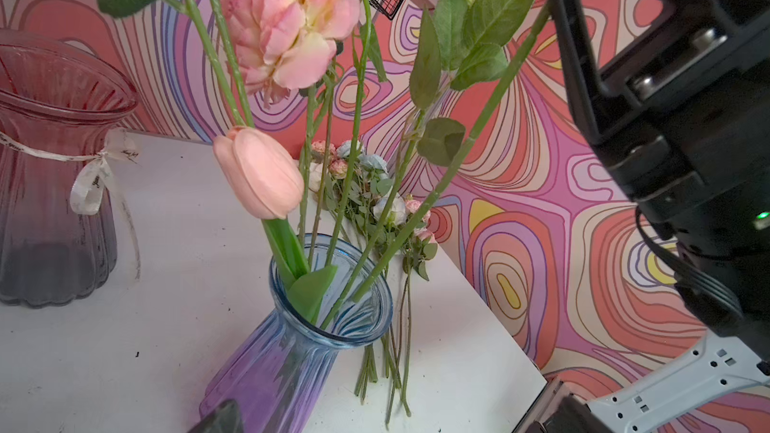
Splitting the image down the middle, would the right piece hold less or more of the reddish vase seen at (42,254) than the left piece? less
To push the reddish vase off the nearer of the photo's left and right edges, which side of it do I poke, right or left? right
